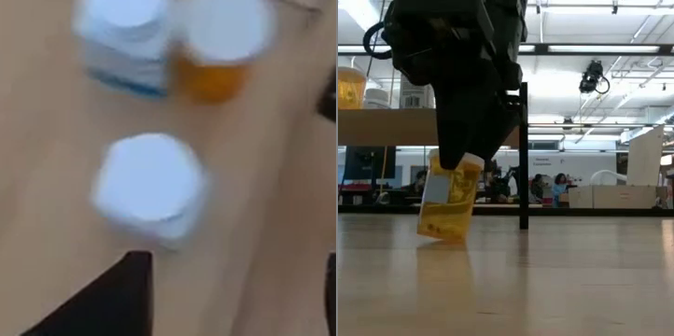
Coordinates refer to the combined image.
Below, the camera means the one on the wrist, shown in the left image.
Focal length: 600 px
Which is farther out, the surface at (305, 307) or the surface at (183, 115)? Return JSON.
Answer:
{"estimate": "surface at (305, 307)"}
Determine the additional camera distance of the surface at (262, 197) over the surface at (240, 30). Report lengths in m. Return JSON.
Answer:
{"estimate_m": 0.198}
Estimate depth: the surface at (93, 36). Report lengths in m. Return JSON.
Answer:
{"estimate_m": 0.291}
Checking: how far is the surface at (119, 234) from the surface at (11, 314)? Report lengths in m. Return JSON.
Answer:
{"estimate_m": 0.071}
